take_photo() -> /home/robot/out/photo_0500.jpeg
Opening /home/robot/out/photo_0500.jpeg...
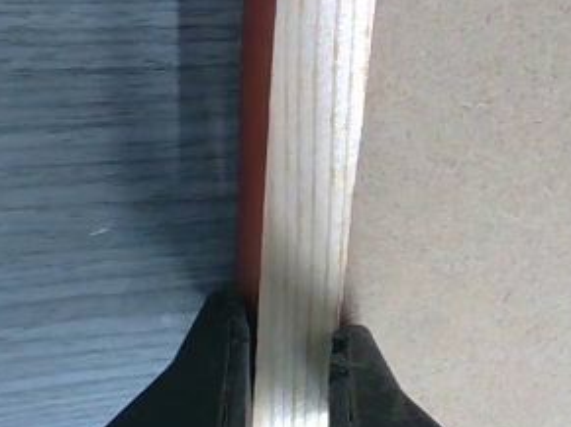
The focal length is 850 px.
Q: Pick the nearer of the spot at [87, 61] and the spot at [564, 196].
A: spot at [87, 61]
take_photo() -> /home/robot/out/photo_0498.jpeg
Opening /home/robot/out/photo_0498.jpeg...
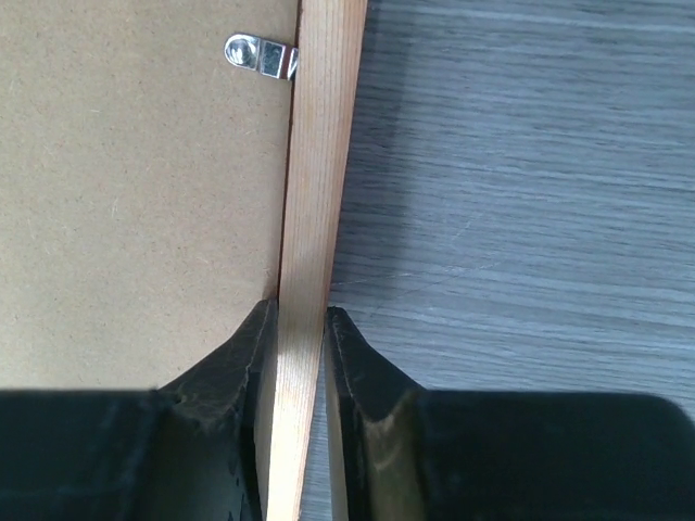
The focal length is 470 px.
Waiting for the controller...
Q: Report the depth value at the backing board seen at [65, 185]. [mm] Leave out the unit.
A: 141
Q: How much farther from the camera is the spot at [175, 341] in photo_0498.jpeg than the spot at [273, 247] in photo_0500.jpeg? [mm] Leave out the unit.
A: 32
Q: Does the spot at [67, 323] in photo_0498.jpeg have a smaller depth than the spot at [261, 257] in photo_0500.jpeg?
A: Nope
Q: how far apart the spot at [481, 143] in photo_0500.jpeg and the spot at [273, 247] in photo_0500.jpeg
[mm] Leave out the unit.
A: 39
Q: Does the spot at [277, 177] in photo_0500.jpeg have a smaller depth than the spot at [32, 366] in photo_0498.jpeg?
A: Yep
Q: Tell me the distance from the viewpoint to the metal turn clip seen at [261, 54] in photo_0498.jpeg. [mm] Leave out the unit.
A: 121
